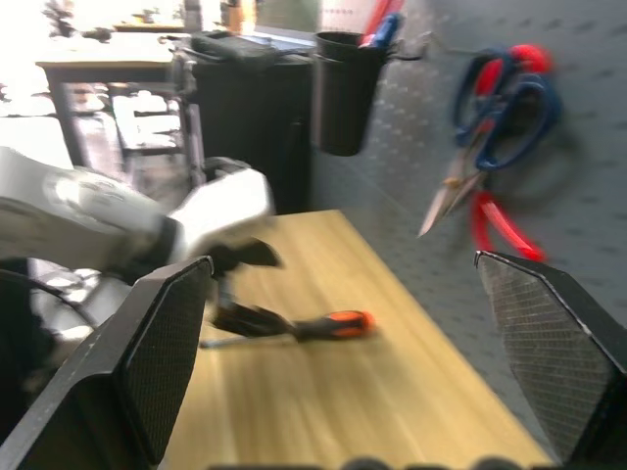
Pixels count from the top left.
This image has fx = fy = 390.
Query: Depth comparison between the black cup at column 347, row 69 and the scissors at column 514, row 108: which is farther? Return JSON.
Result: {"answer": "black cup"}
